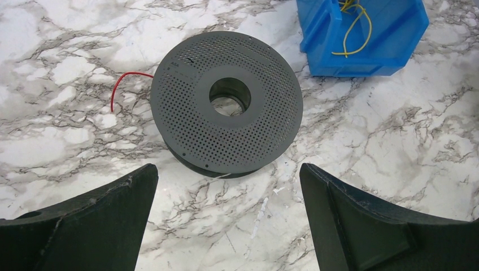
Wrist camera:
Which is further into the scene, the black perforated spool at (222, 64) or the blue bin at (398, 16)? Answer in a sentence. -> Ranking the black perforated spool at (222, 64) and the blue bin at (398, 16) by depth, the farther comes out as the blue bin.
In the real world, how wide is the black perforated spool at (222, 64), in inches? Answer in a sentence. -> The breadth of the black perforated spool at (222, 64) is about 7.7 in.
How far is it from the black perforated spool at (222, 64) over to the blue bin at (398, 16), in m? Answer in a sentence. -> Going straight from the black perforated spool at (222, 64) to the blue bin at (398, 16) covers 0.302 m.
